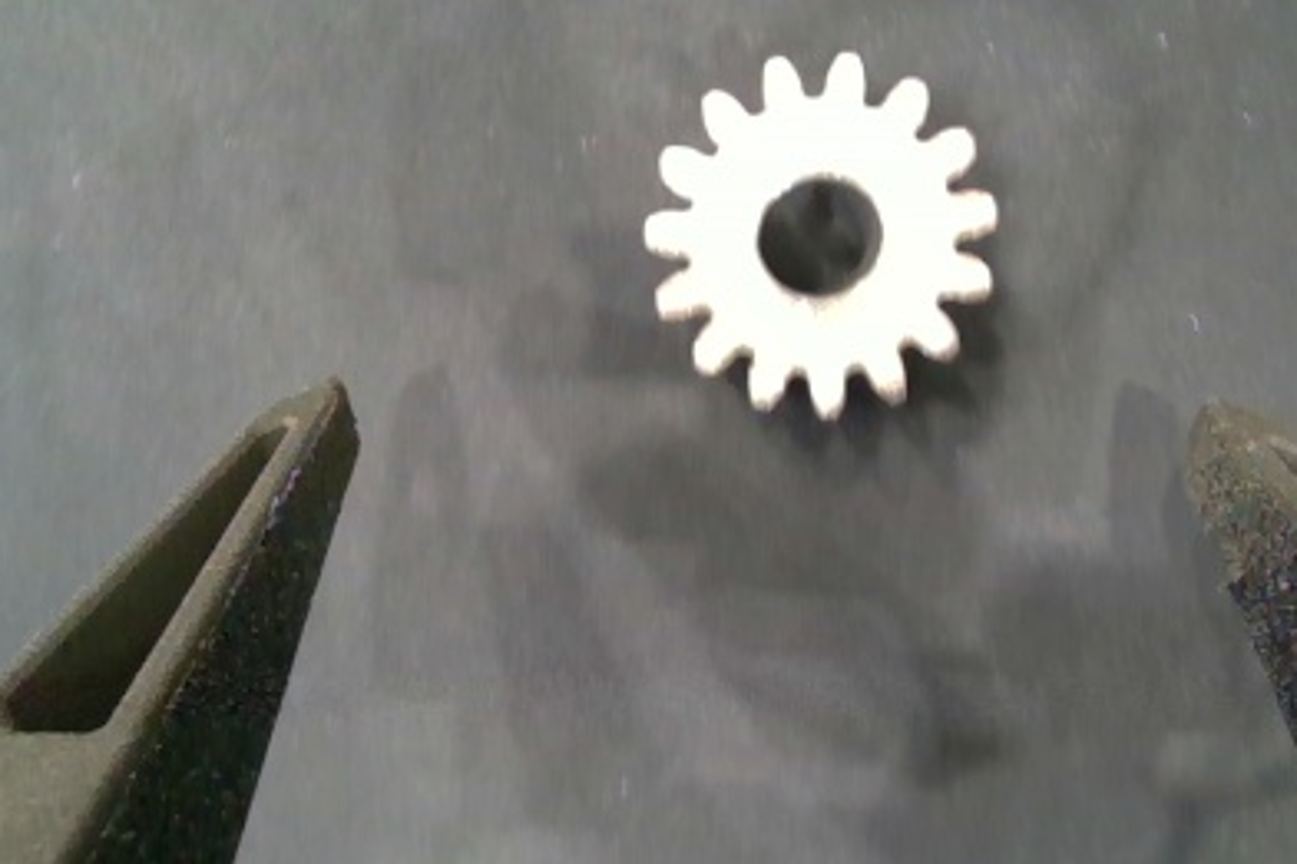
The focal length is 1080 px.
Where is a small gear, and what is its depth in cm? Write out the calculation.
Pixel: (832, 147)
Opposite edges: (646, 236), (981, 236)
Size in pixels = 981 − 646 = 335 px
Physical size ≈ 4.1 cm
Depth = focal length × physical size / size in pixels = 1080 × 4.1 / 335 = 13.2 cm
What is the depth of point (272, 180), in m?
0.155
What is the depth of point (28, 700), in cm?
7.9
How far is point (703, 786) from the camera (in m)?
0.171
